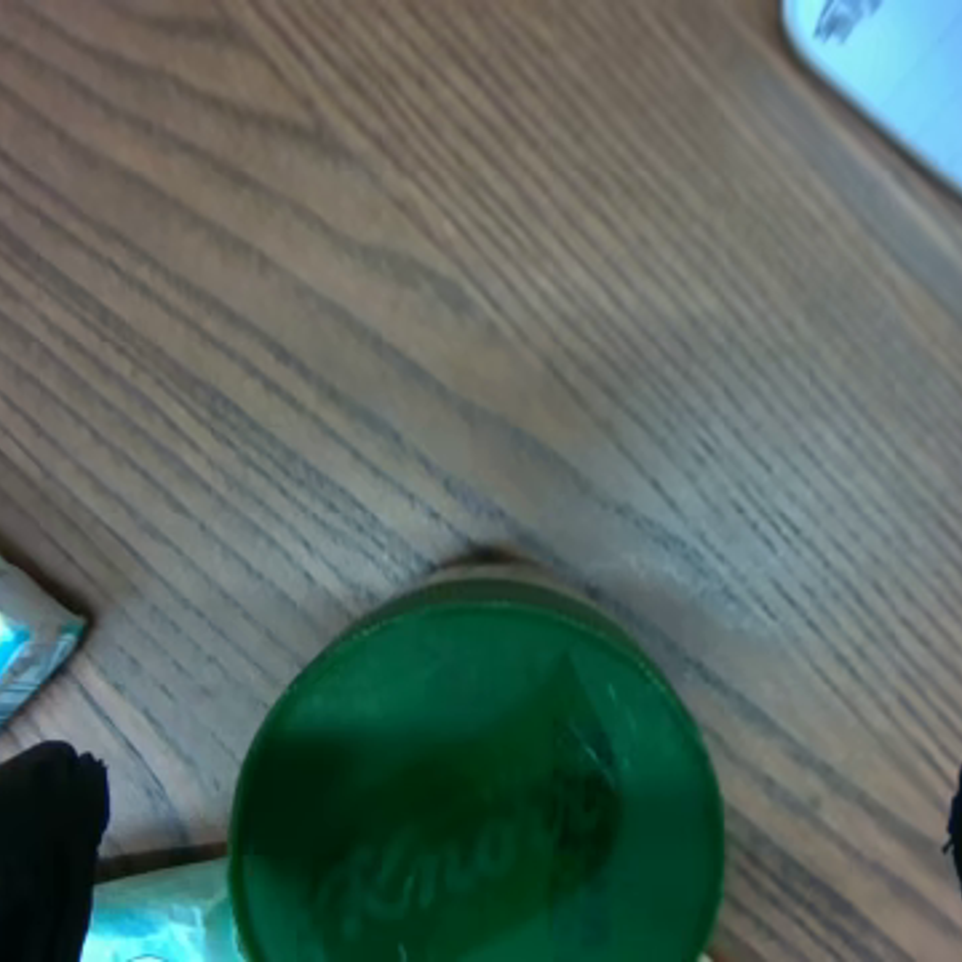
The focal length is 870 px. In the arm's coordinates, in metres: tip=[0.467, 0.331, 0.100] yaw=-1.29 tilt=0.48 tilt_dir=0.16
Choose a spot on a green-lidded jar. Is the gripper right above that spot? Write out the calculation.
Green-lidded jar: pixel (479, 816)
Spot straight below the gripper: (536, 749)
Gap right in the image: about -0.007 m
Gap up in the image: about -0.009 m
Image right, in the arm's axes = (cos(yaw), sin(yaw)) = (cos(-1.29), sin(-1.29)) = (0.277, -0.961)
Image up, in the arm's axes = (-sin(yaw), cos(yaw)) = (0.961, 0.277)
Move = gap right * image right + gap up * image up = -0.007 * (0.277, -0.961) + (-0.009) * (0.961, 0.277) = (-0.011, 0.004) m
Target = tip + move = (0.467, 0.331) + (-0.011, 0.004) = (0.456, 0.335) m
Distance to move = sqrt((-0.011)^2 + 0.004^2) = 0.012 m
Lined up (within 0.02 m)? 0.012 < 0.02, so yes
